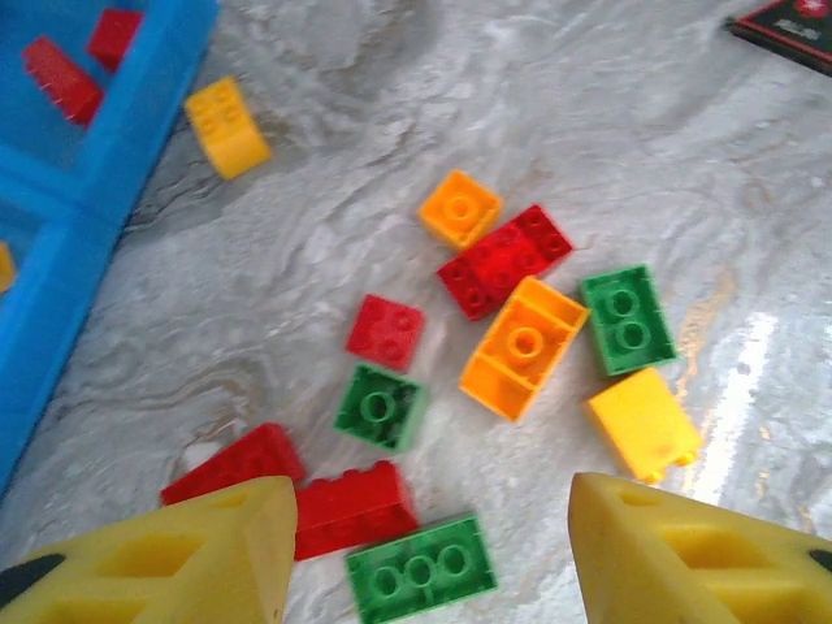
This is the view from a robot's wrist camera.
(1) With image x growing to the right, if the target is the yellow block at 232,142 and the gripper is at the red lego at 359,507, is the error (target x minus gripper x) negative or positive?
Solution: negative
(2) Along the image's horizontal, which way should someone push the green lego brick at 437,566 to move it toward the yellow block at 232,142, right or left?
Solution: left
